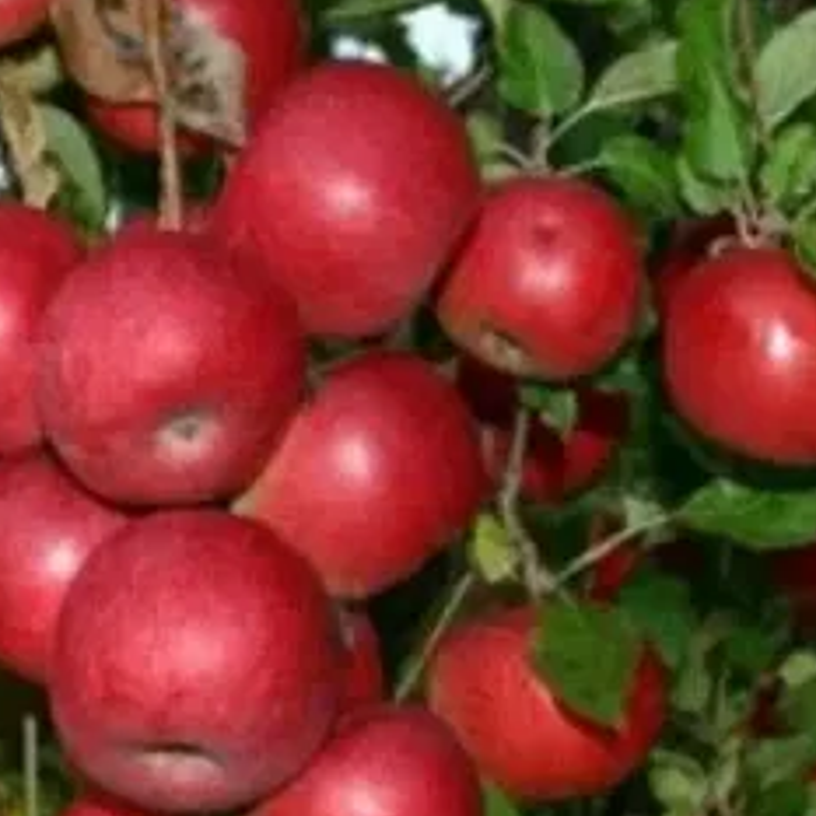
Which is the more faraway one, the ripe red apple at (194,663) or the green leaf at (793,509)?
The green leaf.
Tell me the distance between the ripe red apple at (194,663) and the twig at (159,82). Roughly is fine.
14 cm.
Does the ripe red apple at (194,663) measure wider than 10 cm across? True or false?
False.
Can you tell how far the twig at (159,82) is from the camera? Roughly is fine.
104 cm.
